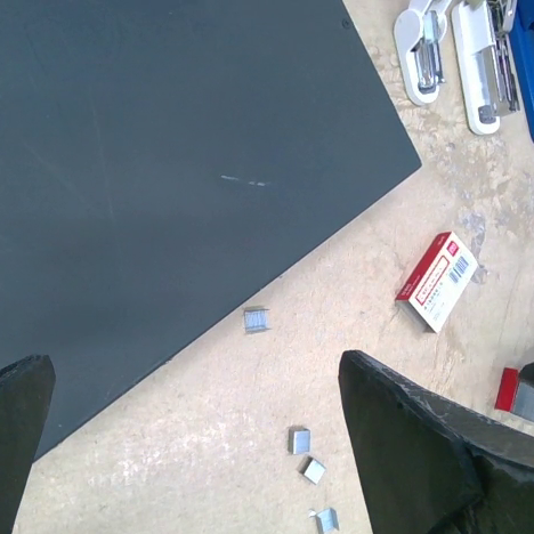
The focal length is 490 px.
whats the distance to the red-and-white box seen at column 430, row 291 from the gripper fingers The gap from the gripper tips to the red-and-white box seen at column 430, row 291 is around 26.0 centimeters.
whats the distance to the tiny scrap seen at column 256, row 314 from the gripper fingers The gap from the gripper tips to the tiny scrap seen at column 256, row 314 is around 16.5 centimeters.
